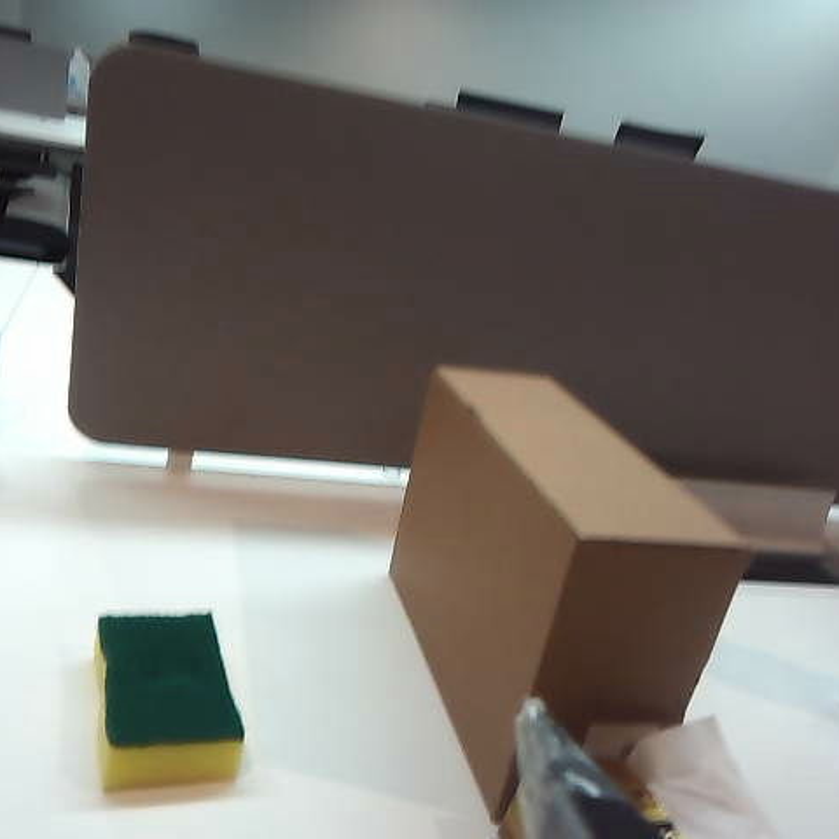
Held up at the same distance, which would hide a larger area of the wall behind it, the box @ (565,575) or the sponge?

The box

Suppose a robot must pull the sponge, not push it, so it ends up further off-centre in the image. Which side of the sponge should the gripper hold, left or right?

Left

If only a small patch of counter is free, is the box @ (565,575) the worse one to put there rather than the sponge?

Yes

